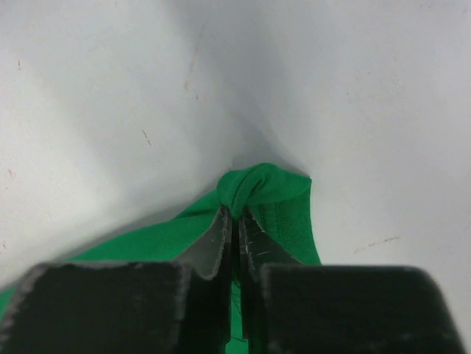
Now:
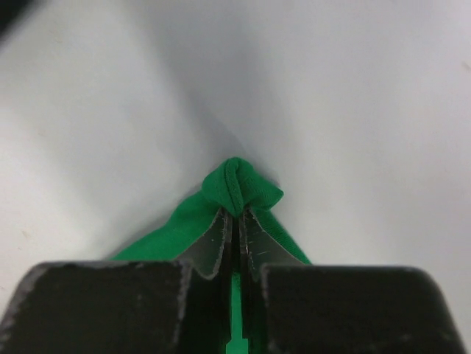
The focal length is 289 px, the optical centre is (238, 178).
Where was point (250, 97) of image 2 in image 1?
[204, 20]
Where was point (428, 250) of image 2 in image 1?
[384, 179]
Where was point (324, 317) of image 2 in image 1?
on the gripper
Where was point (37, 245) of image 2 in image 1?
[20, 184]
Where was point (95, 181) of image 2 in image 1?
[68, 115]
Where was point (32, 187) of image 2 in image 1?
[12, 124]
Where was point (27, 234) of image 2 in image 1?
[11, 173]
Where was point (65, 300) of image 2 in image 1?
on the gripper
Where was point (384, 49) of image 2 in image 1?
out of view
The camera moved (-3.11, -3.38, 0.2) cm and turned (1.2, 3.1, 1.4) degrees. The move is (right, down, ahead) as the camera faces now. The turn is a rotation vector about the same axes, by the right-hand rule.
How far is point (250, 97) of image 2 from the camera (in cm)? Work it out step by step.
Match in image 1: (204, 20)
Lens distortion: small
With the camera's turn undone = (204, 20) rotated by (-1.2, -3.1, -1.4) degrees = (185, 28)
Disparity in y = 28 − 97 = -69 px
Pixels from centre = 28 − 178 = -150 px
Depth = (focal length × move down − pixels from centre × move ahead) ÷ disparity = (289 × (-3.38) − (-150) × 0.2) ÷ (-69) = (-976.82 − (-30)) ÷ (-69) = -946.82 ÷ (-69) = 13.7 cm
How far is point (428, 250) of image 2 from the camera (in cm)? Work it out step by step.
Match in image 1: (384, 179)
Lens distortion: small
With the camera's turn undone = (384, 179) rotated by (-1.2, -3.1, -1.4) degrees = (365, 182)
Disparity in y = 182 − 250 = -68 px
Pixels from centre = 182 − 178 = 4 px
Depth = (focal length × move down − pixels from centre × move ahead) ÷ disparity = (289 × (-3.38) − 4 × 0.2) ÷ (-68) = (-976.82 − 0.8) ÷ (-68) = -977.62 ÷ (-68) = 14.4 cm
